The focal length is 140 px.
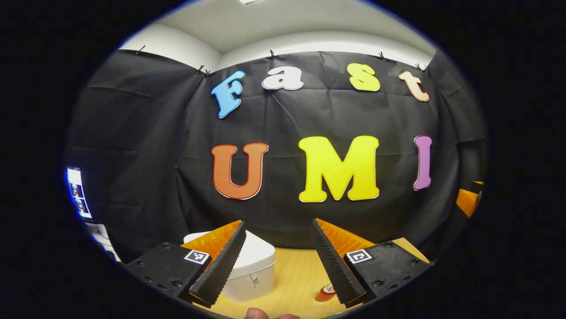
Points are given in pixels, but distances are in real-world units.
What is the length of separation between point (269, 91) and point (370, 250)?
30.11 inches

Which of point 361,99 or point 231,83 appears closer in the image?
point 361,99

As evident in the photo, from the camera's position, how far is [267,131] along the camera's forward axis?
2.023ft

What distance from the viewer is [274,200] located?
1.857 feet

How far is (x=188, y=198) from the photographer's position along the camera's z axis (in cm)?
67.6

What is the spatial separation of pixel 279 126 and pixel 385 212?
2.101 ft

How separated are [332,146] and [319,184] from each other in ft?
0.585

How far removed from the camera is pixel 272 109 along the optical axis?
24.72 inches

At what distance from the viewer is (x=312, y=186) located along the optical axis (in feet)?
1.752

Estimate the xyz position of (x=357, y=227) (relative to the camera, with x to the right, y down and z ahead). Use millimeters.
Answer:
(324, 313, 481)

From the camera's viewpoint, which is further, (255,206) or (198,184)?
(198,184)

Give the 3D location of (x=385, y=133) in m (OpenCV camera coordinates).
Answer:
(0.454, -0.146, 0.486)

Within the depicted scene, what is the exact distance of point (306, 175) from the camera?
0.546 m

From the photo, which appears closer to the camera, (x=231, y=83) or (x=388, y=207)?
(x=388, y=207)

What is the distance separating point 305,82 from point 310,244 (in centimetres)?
89.4

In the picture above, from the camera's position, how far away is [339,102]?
0.552 meters

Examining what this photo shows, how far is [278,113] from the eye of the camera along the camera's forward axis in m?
0.615
